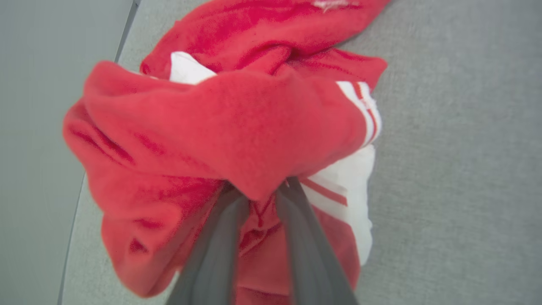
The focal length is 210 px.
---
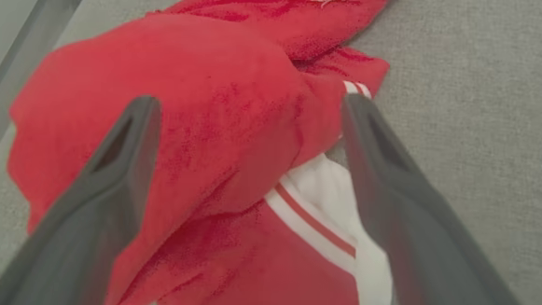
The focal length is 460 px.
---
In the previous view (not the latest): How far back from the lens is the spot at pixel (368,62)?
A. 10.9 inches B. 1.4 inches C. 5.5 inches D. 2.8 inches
C. 5.5 inches
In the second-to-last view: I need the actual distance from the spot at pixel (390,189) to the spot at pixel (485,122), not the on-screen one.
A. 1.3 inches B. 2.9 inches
B. 2.9 inches
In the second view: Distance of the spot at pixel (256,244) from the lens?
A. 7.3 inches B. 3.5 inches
A. 7.3 inches
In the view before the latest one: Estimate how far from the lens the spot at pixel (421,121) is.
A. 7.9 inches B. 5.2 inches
B. 5.2 inches
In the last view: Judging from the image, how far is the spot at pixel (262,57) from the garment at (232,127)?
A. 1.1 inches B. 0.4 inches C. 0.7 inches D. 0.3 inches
A. 1.1 inches
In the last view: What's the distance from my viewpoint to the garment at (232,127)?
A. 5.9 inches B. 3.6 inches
A. 5.9 inches
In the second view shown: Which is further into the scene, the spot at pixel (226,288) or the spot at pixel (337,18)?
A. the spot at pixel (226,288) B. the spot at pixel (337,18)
B. the spot at pixel (337,18)
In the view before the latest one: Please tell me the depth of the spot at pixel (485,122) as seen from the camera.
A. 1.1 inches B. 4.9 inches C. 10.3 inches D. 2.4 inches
B. 4.9 inches
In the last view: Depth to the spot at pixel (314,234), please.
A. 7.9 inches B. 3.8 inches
A. 7.9 inches
